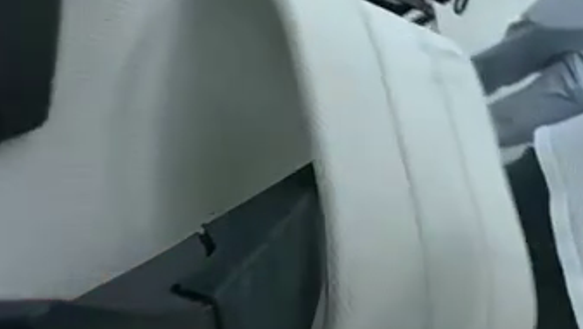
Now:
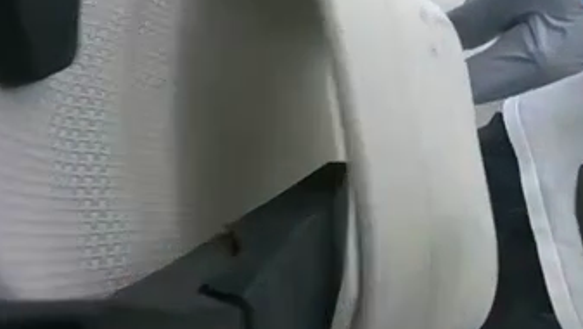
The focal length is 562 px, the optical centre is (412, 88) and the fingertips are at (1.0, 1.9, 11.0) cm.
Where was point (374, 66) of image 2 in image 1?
[349, 95]
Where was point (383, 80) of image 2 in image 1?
[360, 105]
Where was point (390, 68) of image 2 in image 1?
[371, 95]
